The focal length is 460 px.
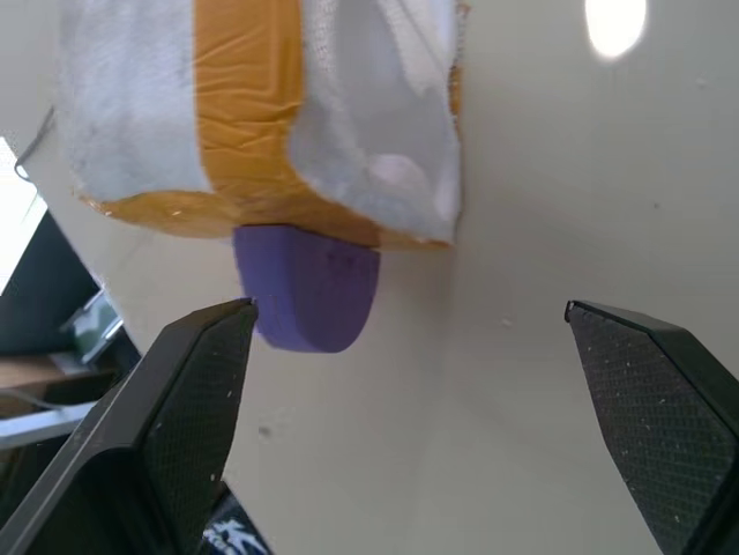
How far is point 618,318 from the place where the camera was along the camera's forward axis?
85 mm

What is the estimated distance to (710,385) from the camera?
0.213 ft

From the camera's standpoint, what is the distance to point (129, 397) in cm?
6.3

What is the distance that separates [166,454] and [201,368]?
0.014 meters

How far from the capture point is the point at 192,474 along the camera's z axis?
0.224ft

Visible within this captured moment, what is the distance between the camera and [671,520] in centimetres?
6.8

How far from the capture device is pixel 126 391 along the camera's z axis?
0.064 meters

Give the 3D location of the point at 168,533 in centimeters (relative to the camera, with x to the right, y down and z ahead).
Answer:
(-2.8, 3.6, 6.3)

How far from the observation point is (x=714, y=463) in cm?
6.1

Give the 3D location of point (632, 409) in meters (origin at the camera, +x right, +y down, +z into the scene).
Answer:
(0.046, 0.023, 0.079)

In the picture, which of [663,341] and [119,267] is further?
[119,267]

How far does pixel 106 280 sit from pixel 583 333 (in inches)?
14.89

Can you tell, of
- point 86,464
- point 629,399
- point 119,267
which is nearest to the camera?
point 86,464

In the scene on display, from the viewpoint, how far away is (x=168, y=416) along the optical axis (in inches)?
2.45

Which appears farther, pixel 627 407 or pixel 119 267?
pixel 119 267

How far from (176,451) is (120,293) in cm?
34.7

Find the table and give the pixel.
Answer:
(507, 209)
